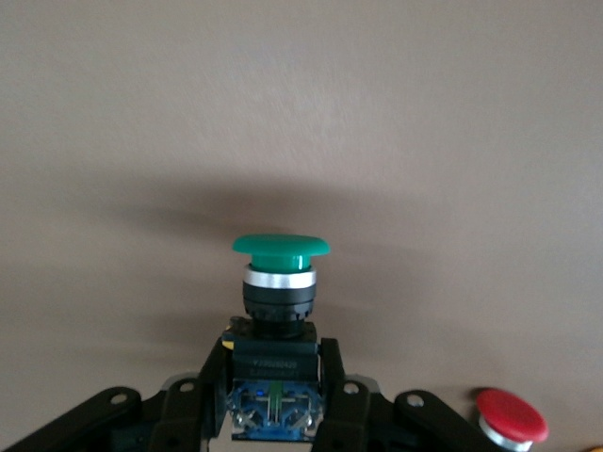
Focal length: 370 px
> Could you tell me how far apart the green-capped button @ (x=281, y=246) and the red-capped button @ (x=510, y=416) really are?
~18.2 centimetres
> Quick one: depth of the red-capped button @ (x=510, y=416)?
~21.2 centimetres
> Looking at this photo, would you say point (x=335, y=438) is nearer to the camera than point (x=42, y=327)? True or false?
true
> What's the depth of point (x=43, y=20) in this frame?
~17.9 centimetres
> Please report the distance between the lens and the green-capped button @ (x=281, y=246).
~13.7 centimetres
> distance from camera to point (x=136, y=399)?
~11.0 centimetres
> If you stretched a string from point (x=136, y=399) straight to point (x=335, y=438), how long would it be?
~6.3 centimetres
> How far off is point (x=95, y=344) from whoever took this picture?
~21.1 centimetres
